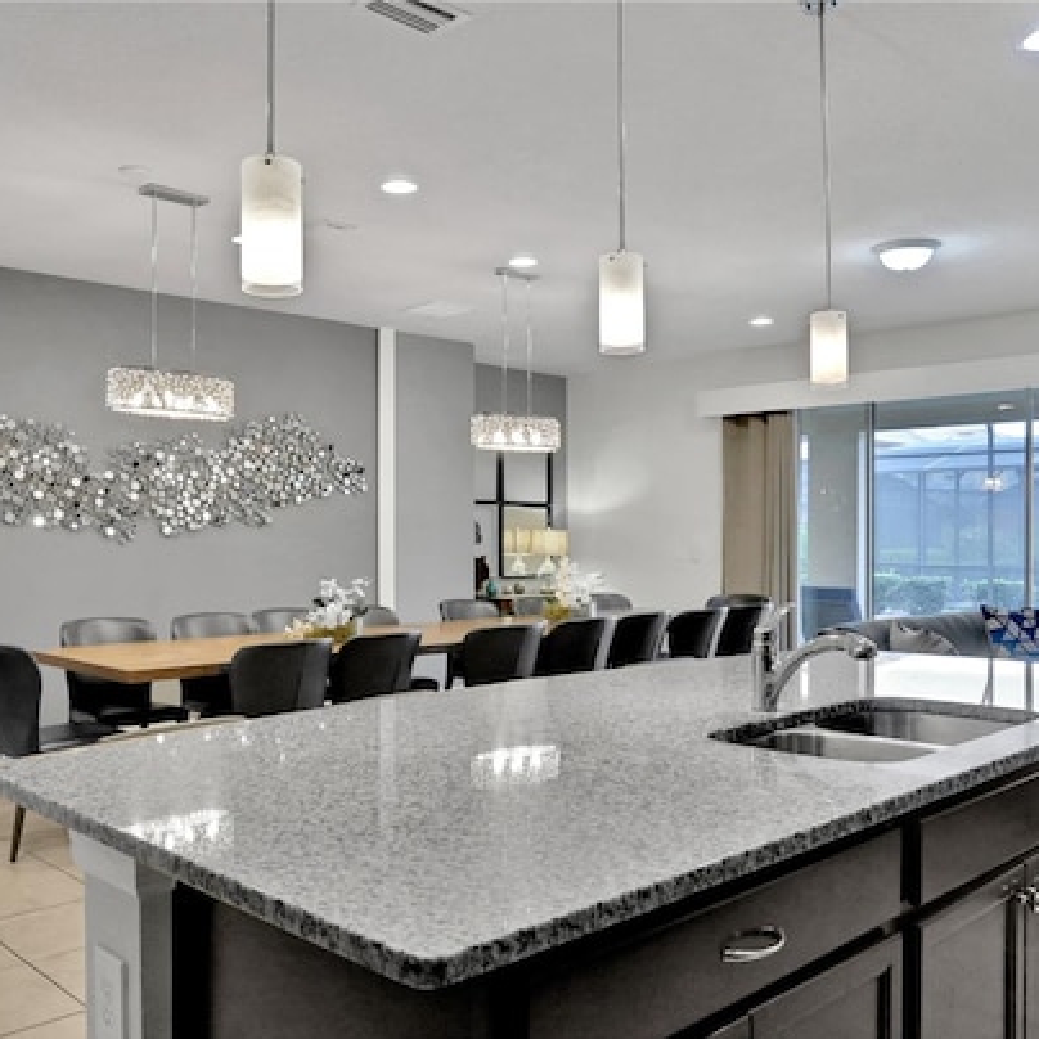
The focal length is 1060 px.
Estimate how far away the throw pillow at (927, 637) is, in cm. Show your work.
Edges: (888, 637), (955, 646)
True size: about 31.5 cm
Size in the image = sqrt((955 - 888)^2 + (646 - 637)^2) = 68 px
Distance = focal length * true size / size in the image = 1060 * 31.5 / 68 = 491.0 cm
